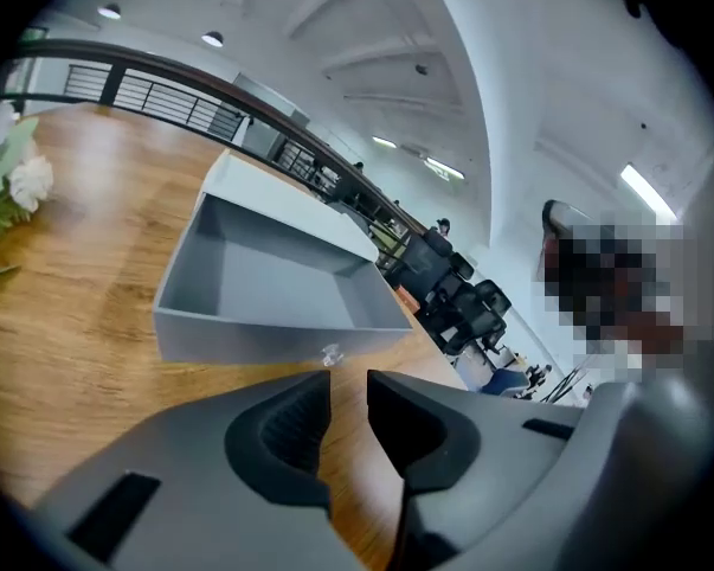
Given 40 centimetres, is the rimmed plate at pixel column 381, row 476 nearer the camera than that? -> I can't spot any rimmed plate.
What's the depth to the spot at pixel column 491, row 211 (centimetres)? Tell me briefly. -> 269 centimetres.
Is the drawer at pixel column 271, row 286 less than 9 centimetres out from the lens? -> Nope
